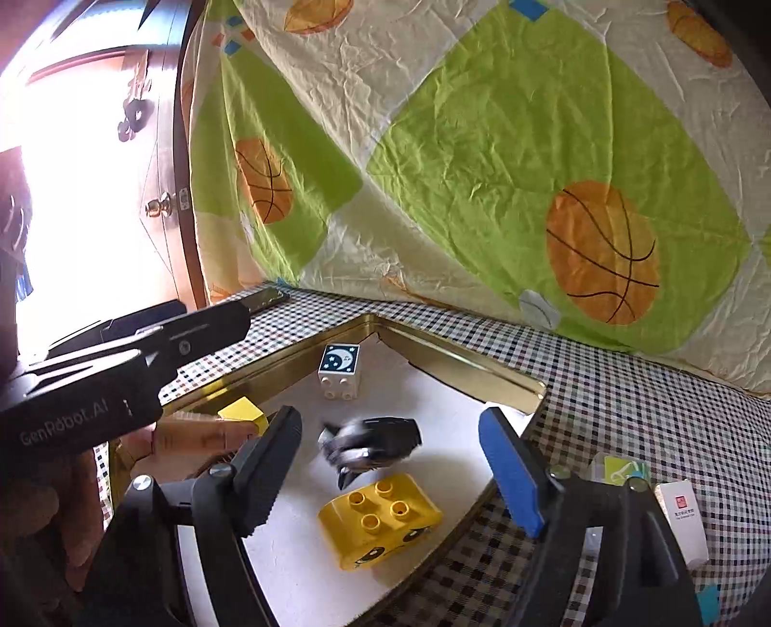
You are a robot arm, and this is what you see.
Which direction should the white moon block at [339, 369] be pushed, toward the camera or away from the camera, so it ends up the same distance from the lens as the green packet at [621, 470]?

toward the camera

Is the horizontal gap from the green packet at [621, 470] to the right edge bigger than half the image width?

no

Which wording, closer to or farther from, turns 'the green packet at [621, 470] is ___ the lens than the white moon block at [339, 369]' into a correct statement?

closer to

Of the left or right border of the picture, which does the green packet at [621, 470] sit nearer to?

right

